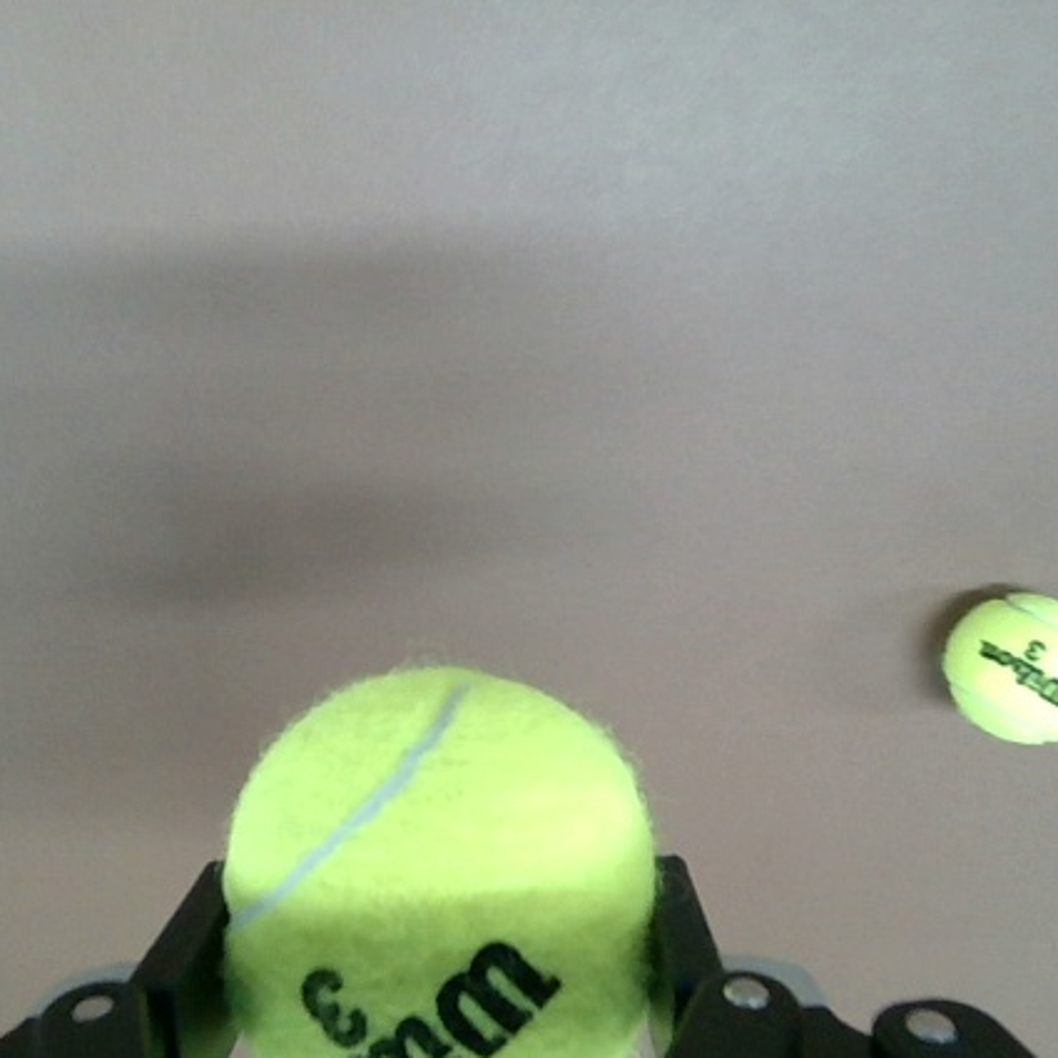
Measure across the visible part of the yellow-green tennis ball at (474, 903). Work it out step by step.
True span ≈ 5.6 cm
Endpoints: (227, 903), (653, 903)
Span in the image = 653 - 227 = 426 px
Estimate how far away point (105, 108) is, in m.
0.39
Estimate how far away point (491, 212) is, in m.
0.40
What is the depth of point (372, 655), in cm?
47.5
